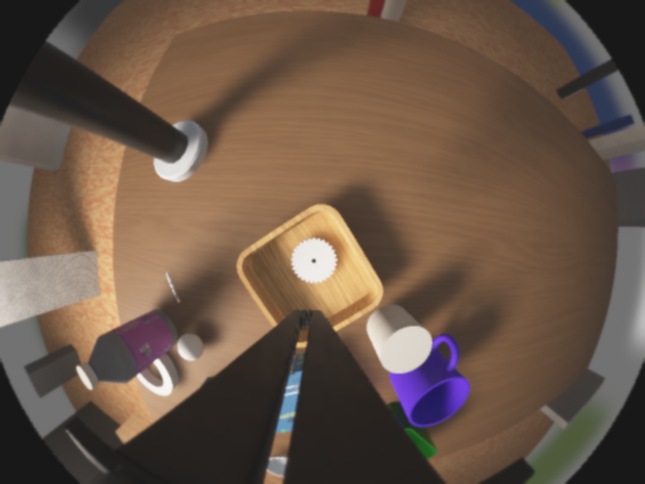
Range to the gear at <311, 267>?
Depth: 241 mm.
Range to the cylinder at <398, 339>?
Depth: 187 mm.
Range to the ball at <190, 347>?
Depth: 224 mm.
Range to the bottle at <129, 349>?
Depth: 156 mm.
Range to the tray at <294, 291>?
Depth: 252 mm.
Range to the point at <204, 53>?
Depth: 237 mm.
